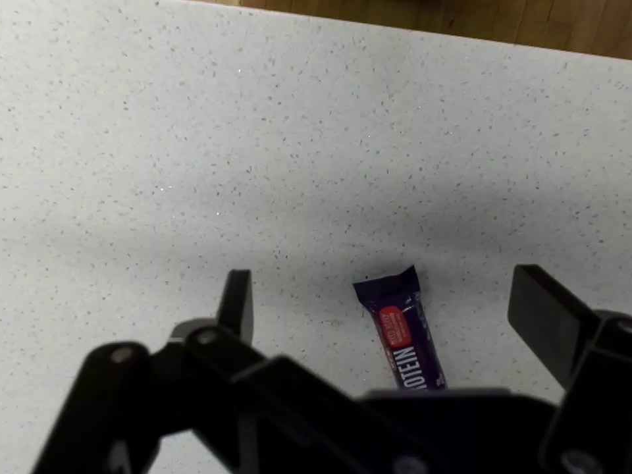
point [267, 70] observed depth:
0.335m
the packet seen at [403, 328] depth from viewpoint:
0.383m
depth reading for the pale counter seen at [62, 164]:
0.355m
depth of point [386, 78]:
0.337m
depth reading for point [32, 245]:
0.377m
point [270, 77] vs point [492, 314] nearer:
Point [270, 77]
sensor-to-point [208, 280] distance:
0.386m
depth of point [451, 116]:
0.345m
